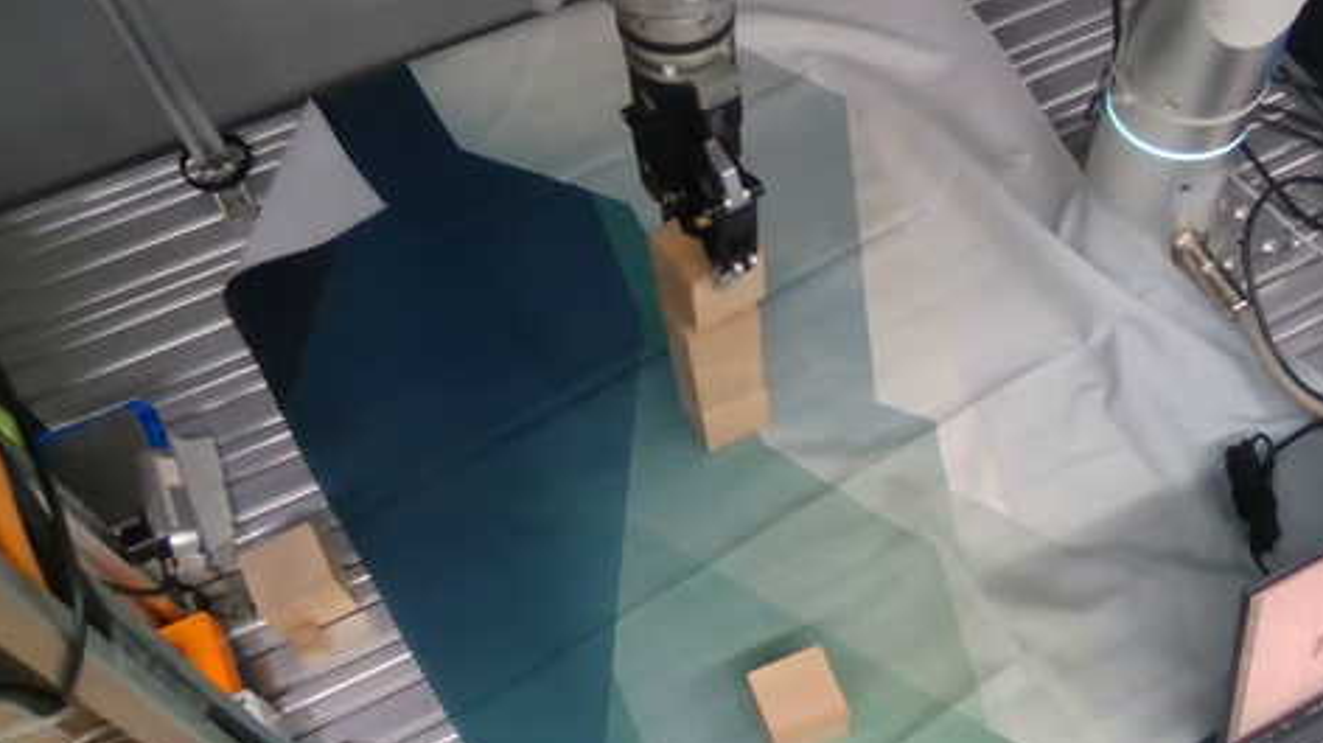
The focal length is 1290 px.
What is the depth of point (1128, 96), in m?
1.058
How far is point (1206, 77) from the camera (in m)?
1.000
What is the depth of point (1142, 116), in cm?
105.9
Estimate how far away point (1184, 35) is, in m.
0.973
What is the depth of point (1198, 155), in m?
1.079
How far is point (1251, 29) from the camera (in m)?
0.959
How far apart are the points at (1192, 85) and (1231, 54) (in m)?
0.040
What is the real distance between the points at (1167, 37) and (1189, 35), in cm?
2.1
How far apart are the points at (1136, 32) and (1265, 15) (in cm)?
10.5
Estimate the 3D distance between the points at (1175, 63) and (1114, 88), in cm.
8.4
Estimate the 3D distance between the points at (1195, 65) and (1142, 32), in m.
0.051
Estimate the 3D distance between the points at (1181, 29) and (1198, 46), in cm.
1.8
